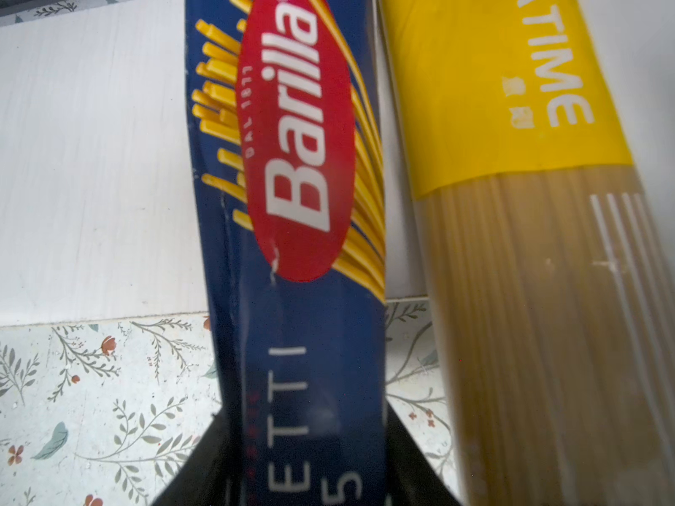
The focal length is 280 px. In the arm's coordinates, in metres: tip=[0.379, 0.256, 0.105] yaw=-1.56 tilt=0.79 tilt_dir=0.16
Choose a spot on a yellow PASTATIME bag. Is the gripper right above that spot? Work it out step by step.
Yellow PASTATIME bag: pixel (533, 262)
Where the gripper would land: (305, 408)
Offset right in the picture ~ 0.078 m
Offset up in the picture ~ 0.043 m
Picture right, in the arm's axes = (cos(yaw), sin(yaw)) = (cos(-1.56), sin(-1.56)) = (0.011, -1.000)
Picture up, in the arm's axes = (-sin(yaw), cos(yaw)) = (1.000, 0.011)
Move = offset right * picture right + offset up * picture up = 0.078 * (0.011, -1.000) + 0.043 * (1.000, 0.011) = (0.044, -0.078) m
Target = tip + move = (0.379, 0.256) + (0.044, -0.078) = (0.423, 0.178) m
Length of the move = sqrt(0.044**2 + (-0.078)**2) = 0.090 m
Lined up (within 0.02 m)? 0.090 >= 0.02, so no
